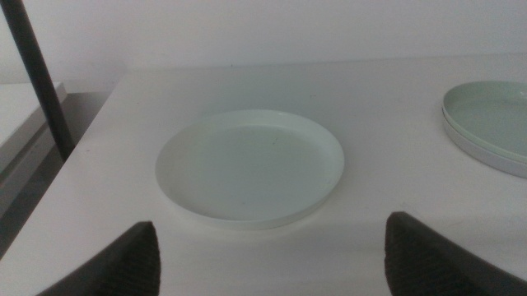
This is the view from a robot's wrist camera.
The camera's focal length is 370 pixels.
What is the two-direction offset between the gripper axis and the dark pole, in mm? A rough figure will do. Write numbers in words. left two hundred thirty-five millimetres; up sixty millimetres
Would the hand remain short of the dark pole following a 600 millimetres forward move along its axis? no
